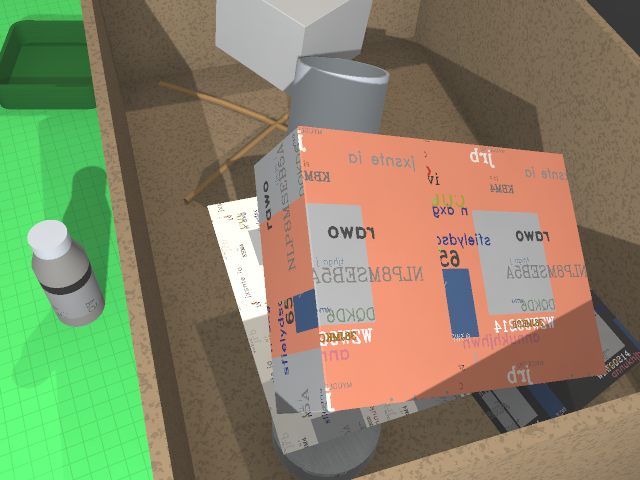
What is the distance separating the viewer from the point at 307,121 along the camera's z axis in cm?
54.0

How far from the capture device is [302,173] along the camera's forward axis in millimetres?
356

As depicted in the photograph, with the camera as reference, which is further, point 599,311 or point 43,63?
point 43,63

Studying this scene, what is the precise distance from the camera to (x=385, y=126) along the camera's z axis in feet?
2.478

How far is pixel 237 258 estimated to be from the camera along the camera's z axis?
1.716 ft

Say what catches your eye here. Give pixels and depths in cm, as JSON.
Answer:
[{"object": "bottle", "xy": [65, 274], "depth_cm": 52.3}]

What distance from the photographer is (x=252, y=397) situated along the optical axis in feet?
1.789

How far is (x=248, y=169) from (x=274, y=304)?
342 millimetres

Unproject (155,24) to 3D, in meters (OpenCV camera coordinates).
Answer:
(-0.187, -0.244, 0.738)

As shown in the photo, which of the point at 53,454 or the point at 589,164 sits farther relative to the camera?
the point at 589,164

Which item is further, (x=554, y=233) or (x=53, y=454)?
(x=53, y=454)

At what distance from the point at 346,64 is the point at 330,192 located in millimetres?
263

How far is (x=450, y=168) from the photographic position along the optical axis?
0.409 meters

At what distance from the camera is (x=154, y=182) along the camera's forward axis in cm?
68.6

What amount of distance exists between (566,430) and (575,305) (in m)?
0.139

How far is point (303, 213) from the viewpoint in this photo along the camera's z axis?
354 millimetres

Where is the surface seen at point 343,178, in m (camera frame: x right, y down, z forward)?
(0.013, -0.035, 0.368)

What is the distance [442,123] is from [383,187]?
0.411 metres
